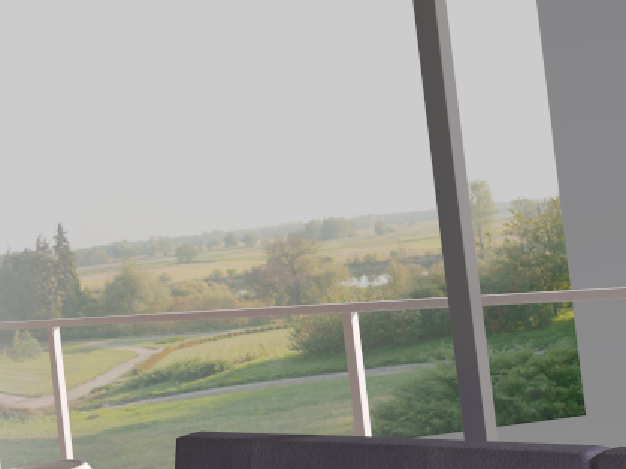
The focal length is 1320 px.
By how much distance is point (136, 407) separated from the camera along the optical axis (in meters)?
21.1

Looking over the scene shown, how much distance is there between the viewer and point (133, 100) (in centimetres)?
2118

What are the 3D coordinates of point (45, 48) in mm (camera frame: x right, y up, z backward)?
(-4288, 2984, -20953)

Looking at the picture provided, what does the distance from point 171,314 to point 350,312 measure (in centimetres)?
72

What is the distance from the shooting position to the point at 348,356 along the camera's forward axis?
144 inches

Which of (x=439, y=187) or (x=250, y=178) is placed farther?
(x=250, y=178)

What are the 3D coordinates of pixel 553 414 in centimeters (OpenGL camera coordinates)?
(394, -296, -2223)

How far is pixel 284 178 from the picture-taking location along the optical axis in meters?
21.6

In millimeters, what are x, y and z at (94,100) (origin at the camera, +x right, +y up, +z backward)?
(-3506, 2150, -21071)

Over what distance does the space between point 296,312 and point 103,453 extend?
58.7 feet

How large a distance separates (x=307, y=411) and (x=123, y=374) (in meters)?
3.03

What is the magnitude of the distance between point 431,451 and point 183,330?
19.4m

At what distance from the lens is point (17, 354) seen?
20.8 metres

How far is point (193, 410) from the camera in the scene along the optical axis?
2128cm

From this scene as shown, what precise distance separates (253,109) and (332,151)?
1465 millimetres

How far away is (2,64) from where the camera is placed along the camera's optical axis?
20.8 meters

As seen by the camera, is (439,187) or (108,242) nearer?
(439,187)

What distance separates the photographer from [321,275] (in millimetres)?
21630

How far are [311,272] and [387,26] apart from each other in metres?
4.25

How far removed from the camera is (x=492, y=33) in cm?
2213
